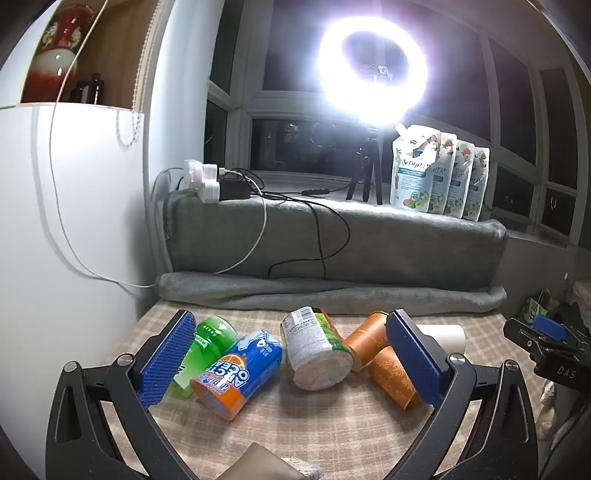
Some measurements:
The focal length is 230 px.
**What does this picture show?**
A gripper with two blue-padded jaws reaches toward cans and other cylindrical containers lying on a checkered cloth, with a lit ring light and a row of pouches by the window behind.

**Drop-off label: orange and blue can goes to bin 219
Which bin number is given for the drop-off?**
The drop-off is bin 219.

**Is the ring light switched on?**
Yes, it is on.

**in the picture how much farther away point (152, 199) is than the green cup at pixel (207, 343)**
16.0 centimeters

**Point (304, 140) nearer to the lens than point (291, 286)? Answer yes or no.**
no

